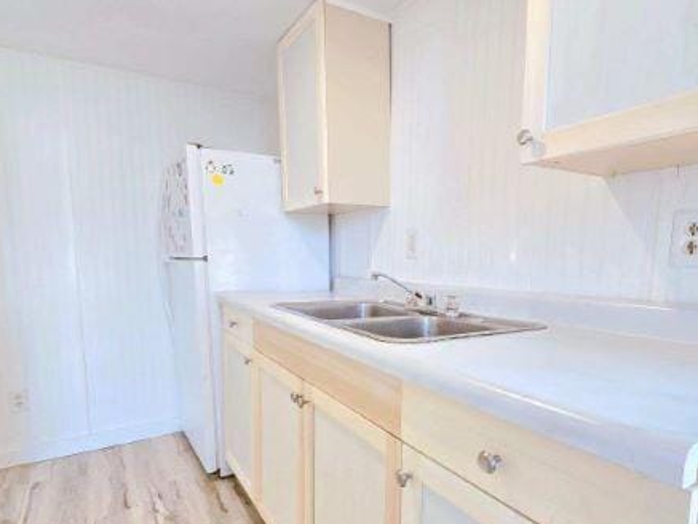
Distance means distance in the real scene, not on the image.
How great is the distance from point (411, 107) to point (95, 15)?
1380 mm

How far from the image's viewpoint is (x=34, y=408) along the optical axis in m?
2.29

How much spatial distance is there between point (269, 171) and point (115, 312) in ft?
4.04

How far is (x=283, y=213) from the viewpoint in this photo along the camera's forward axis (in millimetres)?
2263

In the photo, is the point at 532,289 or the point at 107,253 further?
the point at 107,253

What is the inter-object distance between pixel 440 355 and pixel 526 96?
581mm

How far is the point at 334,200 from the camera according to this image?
1.83 metres

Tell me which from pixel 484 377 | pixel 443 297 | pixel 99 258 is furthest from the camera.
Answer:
pixel 99 258

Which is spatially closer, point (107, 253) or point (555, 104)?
point (555, 104)

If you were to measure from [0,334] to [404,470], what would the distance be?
236 cm

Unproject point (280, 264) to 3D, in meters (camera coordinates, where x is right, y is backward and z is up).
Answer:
(-0.35, -2.25, -0.02)

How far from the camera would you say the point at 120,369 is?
8.28 feet

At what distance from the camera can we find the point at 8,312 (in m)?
2.25

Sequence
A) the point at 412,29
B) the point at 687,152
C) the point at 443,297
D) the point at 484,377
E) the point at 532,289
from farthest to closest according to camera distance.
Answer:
the point at 412,29 → the point at 443,297 → the point at 532,289 → the point at 687,152 → the point at 484,377

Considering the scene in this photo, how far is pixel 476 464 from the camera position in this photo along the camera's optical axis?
0.66 meters

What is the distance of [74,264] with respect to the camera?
2408mm

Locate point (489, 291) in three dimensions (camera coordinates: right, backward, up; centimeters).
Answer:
(44, -138, -10)

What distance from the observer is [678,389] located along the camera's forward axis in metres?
0.60

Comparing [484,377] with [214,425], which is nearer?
[484,377]

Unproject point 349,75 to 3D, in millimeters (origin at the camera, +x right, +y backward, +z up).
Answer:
(2, -1863, 745)

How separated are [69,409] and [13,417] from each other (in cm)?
25

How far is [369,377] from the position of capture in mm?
933

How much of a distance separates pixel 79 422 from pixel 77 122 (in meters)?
1.64
